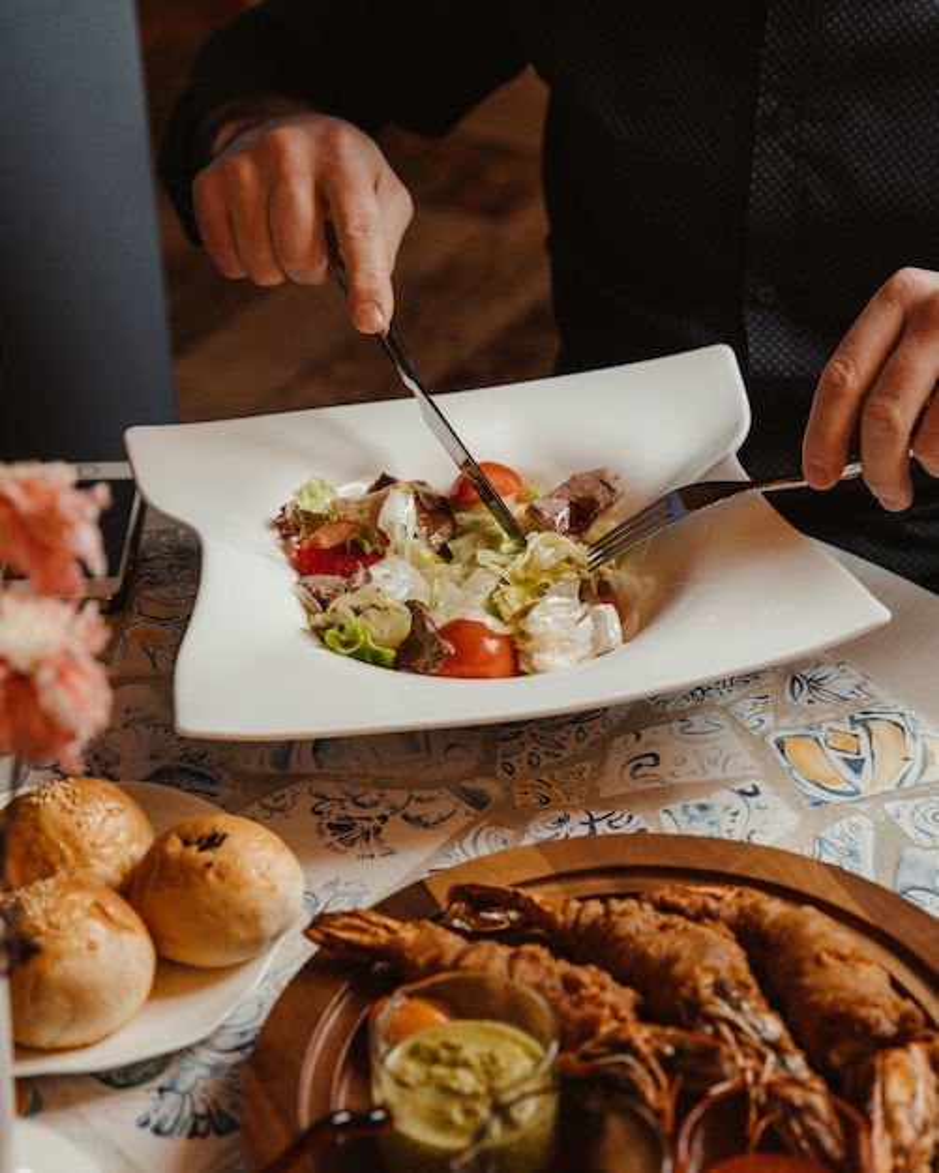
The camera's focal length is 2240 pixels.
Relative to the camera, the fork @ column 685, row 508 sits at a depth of 100.4 centimetres.
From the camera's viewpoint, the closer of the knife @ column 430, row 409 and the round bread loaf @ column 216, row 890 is the round bread loaf.
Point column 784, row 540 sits 97.2 centimetres from the camera.
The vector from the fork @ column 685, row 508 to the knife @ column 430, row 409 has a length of 13.9 centimetres.
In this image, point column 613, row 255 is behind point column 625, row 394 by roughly 18.1 centimetres.
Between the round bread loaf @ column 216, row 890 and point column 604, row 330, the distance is 61.5 centimetres.
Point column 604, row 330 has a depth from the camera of 130.8 centimetres.
